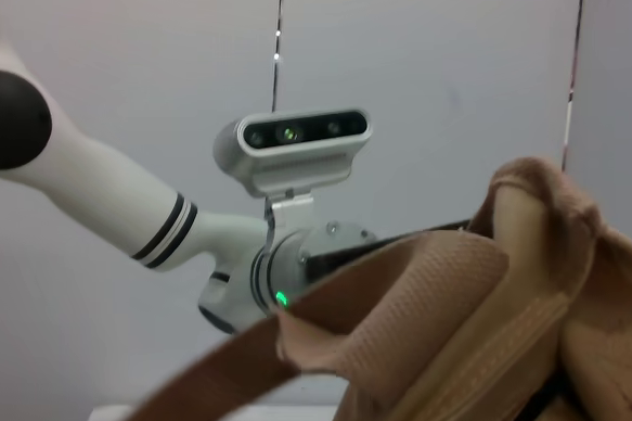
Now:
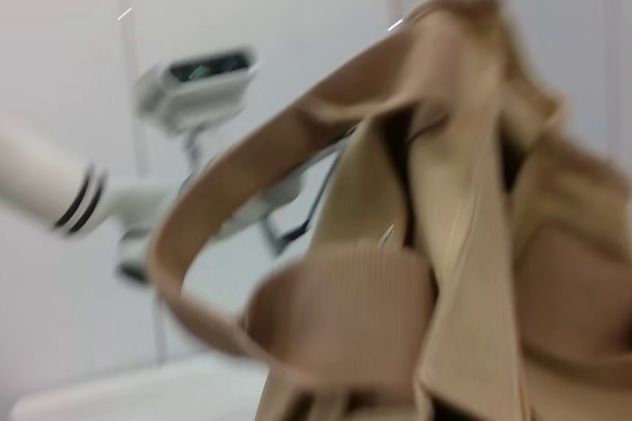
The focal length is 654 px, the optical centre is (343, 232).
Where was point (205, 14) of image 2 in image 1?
[368, 43]
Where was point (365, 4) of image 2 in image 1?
[552, 54]
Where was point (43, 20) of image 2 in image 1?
[202, 27]
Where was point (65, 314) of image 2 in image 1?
[159, 331]
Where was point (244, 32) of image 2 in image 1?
[406, 67]
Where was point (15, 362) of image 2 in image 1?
[100, 370]
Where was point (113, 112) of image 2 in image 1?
hidden
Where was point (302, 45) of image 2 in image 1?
[469, 89]
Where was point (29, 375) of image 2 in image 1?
[111, 386]
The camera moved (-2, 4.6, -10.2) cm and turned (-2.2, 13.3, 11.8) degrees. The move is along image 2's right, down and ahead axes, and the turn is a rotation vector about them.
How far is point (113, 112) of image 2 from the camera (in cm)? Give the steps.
Match in image 1: hidden, so can't triangulate
Estimated depth ≈ 83.1 cm
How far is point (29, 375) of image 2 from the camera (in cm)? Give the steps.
Match in image 1: (111, 386)
Lens distortion: small
Corrected for the turn = (111, 386) rotated by (2.2, -13.3, -11.8) degrees = (-34, 441)
Shift in y = 441 - 375 = 66 px
Pixels from centre = 441 - 232 = 209 px
Depth = (focal length × move down - pixels from centre × move ahead) / shift = (654 × 4.6 - 209 × (-10.2)) / 66 = (3008.4 - (-2131.8)) / 66 = 5140.2 / 66 = 77.9 cm
